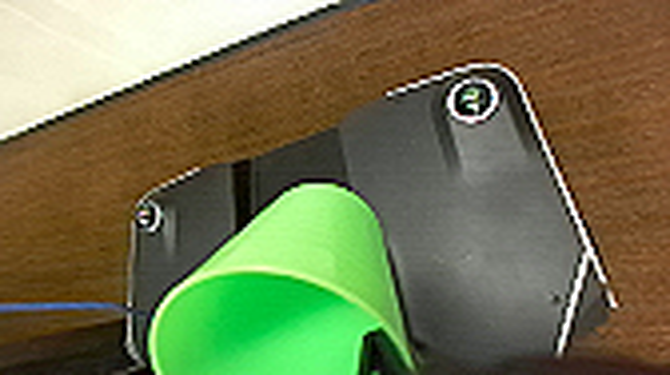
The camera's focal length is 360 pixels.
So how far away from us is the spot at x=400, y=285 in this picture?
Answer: Around 16.0 in.
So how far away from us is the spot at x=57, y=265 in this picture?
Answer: Around 36.6 in.
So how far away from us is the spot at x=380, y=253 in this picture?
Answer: Around 7.3 in.
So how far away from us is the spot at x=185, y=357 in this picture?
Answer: Around 5.9 in.
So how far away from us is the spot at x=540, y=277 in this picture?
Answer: Around 13.9 in.
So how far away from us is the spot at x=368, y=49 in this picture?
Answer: Around 29.3 in.
